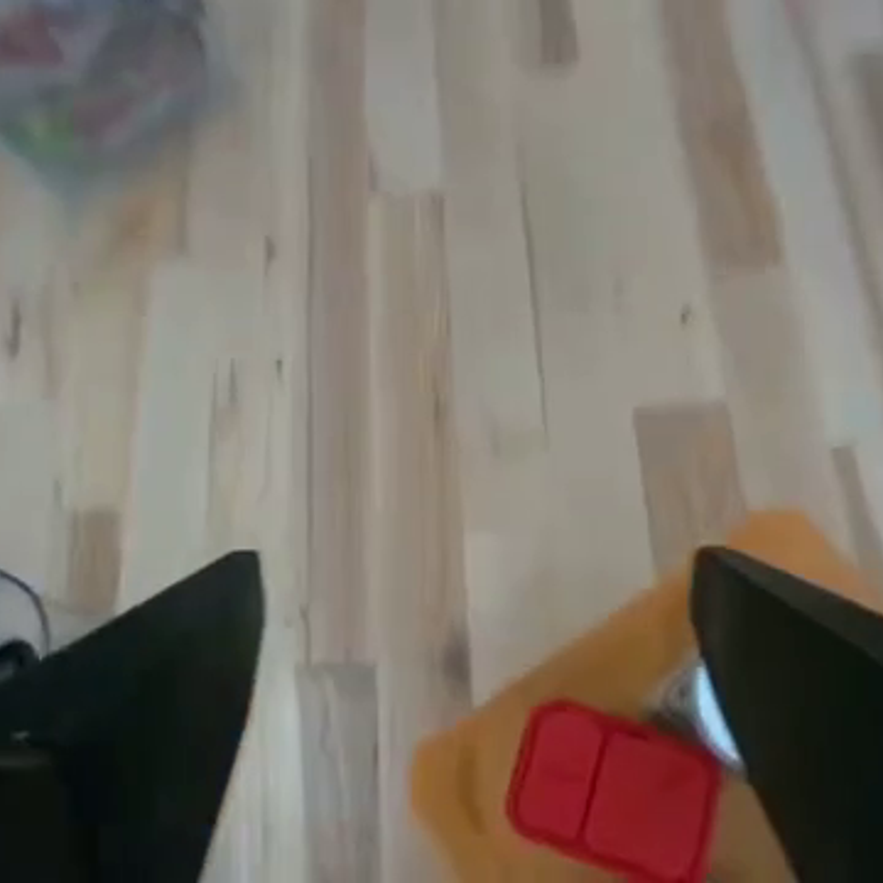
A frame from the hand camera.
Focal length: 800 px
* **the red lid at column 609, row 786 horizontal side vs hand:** right
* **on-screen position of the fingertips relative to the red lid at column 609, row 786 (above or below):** above
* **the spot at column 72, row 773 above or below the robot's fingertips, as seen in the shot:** below
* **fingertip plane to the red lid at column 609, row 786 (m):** 0.112
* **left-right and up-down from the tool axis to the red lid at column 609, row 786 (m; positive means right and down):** [0.053, 0.139]
